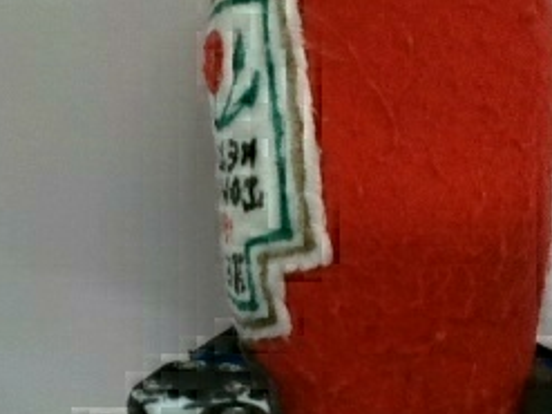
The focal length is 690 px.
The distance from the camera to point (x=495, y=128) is 4in.
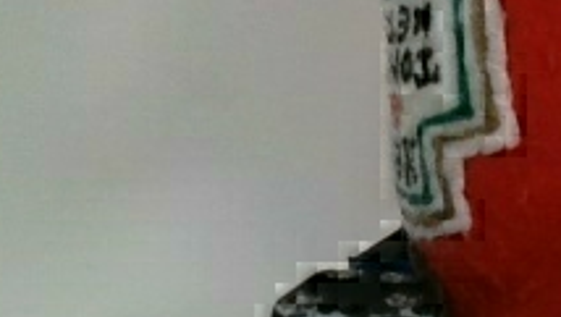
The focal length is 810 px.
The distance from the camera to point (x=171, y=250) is 9in.
